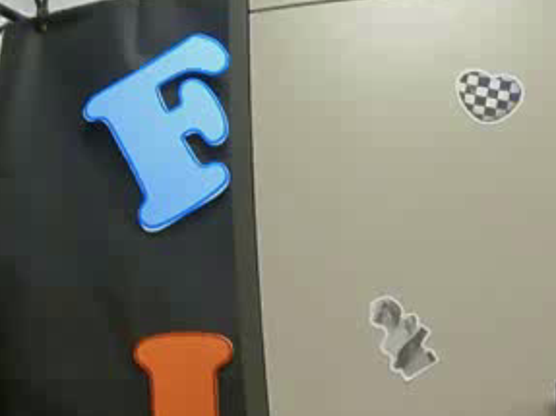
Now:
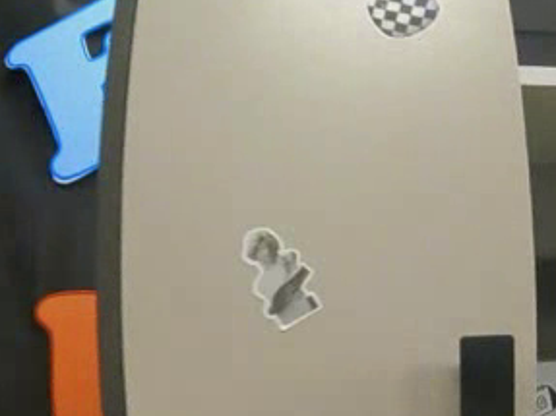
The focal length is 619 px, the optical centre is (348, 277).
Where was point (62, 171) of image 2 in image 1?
[150, 219]
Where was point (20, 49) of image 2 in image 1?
[97, 101]
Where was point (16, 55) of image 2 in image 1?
[93, 107]
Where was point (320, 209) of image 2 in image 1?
[433, 277]
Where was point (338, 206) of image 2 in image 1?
[449, 275]
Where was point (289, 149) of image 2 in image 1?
[404, 227]
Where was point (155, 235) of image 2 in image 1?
[291, 306]
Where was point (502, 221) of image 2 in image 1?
out of view
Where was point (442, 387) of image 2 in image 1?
out of view
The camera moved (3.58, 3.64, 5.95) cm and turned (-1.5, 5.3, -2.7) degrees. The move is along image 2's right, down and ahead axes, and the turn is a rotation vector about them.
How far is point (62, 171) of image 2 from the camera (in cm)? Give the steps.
Match in image 1: (150, 219)
Lens distortion: too large to triangulate
Depth by eye ≈ 82.7 cm
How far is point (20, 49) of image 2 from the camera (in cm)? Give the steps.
Match in image 1: (97, 101)
Lens distortion: too large to triangulate
Depth by eye ≈ 82.4 cm
